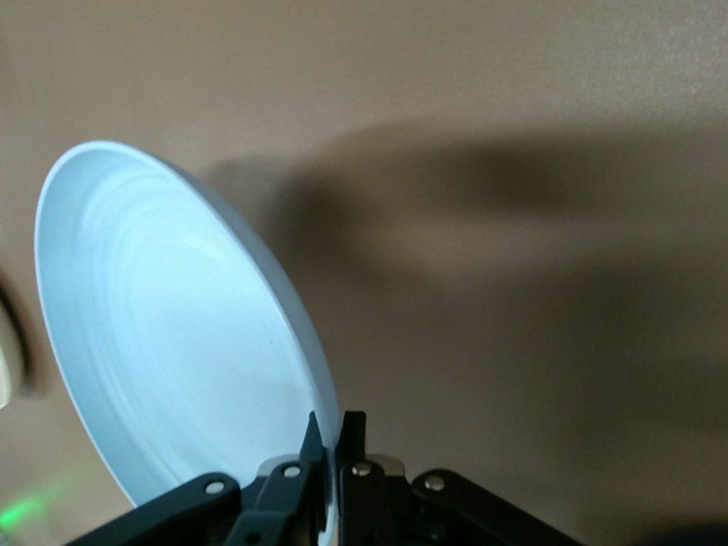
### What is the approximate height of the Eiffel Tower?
About 330 metres.

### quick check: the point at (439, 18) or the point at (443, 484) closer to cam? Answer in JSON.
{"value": "point at (443, 484)"}

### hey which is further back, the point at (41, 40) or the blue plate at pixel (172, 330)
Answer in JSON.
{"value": "point at (41, 40)"}

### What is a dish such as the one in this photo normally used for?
It is normally used for holding or serving food.

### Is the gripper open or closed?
Closed on an object's rim.

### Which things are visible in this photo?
A light blue round dish, a black gripper, part of a whitish object at the left edge and a green glow are visible against a beige surface.

